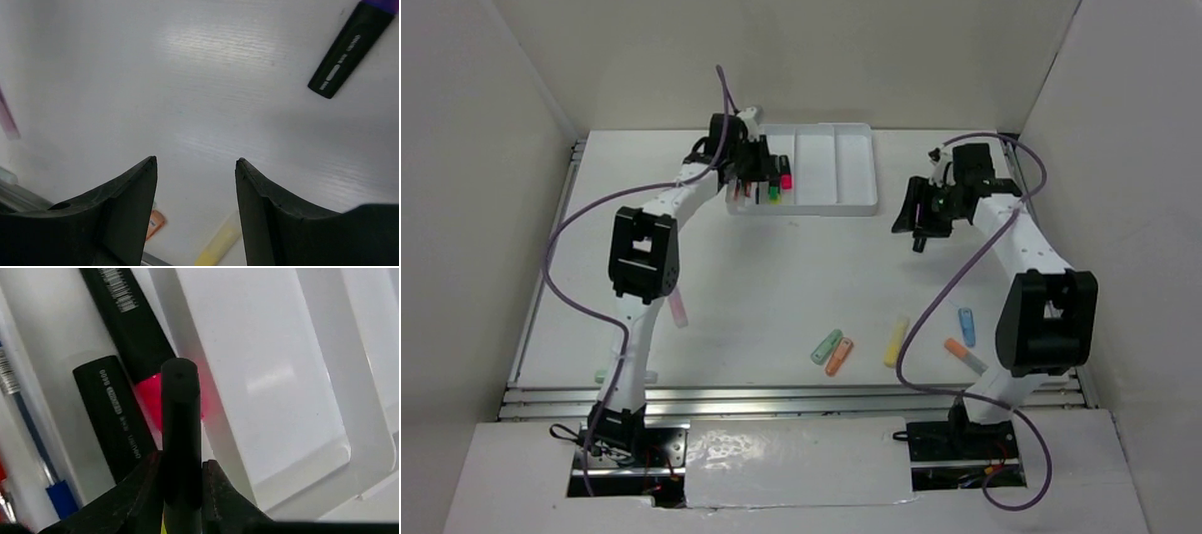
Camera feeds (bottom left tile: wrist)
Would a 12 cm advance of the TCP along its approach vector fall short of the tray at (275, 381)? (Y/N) N.
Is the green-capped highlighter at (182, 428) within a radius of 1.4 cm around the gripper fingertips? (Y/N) N.
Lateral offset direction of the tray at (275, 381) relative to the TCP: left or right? The answer is right.
